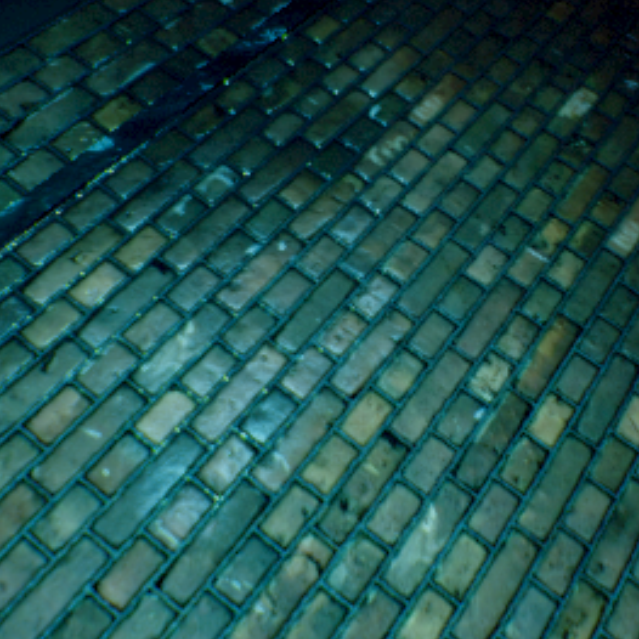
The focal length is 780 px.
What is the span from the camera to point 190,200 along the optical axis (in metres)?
2.22

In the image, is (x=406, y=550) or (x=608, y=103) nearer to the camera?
(x=406, y=550)

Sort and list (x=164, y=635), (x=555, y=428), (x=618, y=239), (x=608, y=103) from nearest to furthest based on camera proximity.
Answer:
(x=164, y=635) → (x=555, y=428) → (x=618, y=239) → (x=608, y=103)

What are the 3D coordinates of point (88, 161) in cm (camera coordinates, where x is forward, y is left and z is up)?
(224, 62, 45)

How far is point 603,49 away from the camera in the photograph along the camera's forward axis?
259 cm

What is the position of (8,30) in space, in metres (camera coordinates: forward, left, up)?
(2.43, 0.92, 0.89)

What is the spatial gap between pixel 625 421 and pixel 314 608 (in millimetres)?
888

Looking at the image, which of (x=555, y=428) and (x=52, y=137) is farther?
(x=52, y=137)

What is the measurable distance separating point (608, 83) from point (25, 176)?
1865mm

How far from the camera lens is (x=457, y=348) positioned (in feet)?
6.74

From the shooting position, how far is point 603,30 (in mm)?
2639

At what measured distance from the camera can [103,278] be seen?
6.90ft

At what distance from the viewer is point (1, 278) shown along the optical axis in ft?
6.86

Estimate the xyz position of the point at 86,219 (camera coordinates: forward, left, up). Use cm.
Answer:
(218, 60, 28)

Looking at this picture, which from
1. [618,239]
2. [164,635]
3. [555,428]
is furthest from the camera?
[618,239]

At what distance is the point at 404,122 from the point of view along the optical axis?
2.39 metres

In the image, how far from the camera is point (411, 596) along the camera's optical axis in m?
1.79

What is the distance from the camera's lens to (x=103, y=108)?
235 cm

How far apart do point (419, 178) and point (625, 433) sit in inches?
36.6

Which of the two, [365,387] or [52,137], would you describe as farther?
[52,137]

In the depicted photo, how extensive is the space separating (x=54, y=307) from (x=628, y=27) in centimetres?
216

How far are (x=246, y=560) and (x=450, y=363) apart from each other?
0.67 m

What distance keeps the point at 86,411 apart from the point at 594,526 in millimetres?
1222
